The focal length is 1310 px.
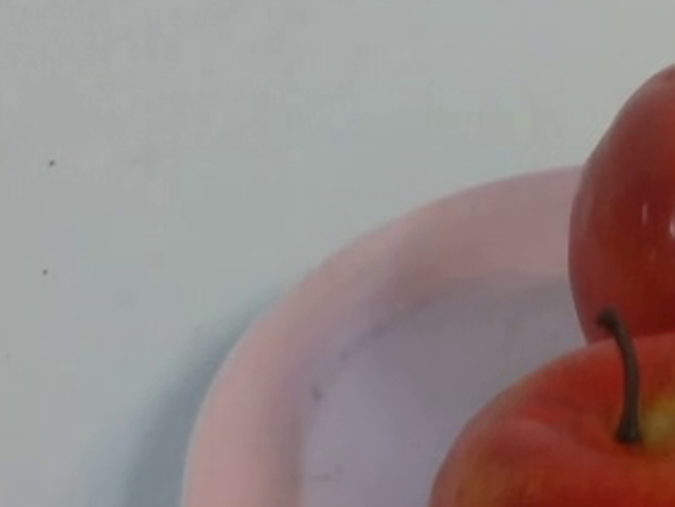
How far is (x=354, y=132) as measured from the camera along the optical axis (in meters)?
0.38

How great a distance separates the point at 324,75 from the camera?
0.41 m

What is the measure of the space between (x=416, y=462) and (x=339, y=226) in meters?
0.09

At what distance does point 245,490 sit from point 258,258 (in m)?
0.09

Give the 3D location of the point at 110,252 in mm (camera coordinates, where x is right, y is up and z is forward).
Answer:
(-61, 0, 356)

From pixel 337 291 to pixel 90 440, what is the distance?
6.7 centimetres

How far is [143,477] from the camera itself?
0.975ft

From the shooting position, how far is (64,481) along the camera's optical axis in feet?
0.98

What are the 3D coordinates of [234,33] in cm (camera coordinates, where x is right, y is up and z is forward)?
(-3.3, 7.0, 43.0)

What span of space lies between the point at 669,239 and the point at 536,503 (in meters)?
0.07

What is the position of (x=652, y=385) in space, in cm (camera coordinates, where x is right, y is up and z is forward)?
(4.7, -2.0, 19.4)

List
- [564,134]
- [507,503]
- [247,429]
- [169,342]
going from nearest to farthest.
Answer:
[507,503], [247,429], [169,342], [564,134]

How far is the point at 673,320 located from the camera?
0.774 ft

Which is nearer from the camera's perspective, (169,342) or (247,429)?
(247,429)

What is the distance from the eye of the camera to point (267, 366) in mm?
298

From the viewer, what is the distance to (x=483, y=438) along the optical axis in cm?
19.6

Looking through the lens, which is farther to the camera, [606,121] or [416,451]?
[606,121]

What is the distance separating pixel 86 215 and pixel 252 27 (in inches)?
3.88

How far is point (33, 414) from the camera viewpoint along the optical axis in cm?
31.5

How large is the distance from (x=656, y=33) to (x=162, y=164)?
15.5 cm

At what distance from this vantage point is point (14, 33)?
44.4 centimetres

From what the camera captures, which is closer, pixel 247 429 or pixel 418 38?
pixel 247 429

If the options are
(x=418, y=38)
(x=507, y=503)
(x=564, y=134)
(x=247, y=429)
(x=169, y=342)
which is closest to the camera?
(x=507, y=503)
